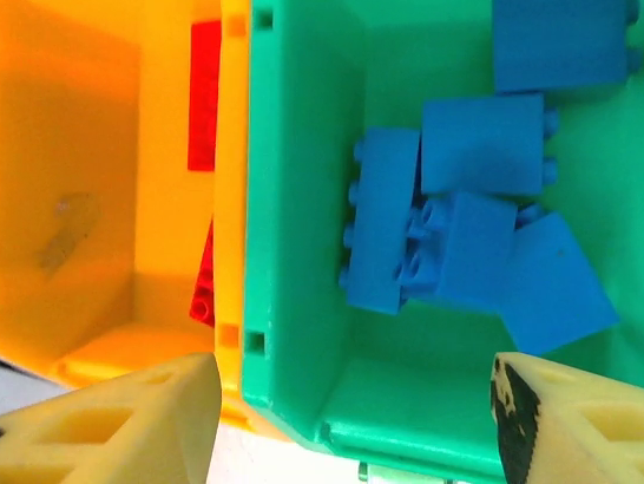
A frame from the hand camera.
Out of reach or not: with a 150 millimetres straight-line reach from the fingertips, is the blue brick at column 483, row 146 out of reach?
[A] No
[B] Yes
[A] No
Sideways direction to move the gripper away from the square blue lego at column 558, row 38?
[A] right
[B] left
[B] left
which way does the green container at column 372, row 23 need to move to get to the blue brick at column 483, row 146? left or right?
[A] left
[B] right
[B] right
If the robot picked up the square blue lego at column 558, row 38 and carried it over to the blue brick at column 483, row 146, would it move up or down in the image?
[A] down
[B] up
[A] down
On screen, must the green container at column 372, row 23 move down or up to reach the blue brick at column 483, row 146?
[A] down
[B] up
[A] down
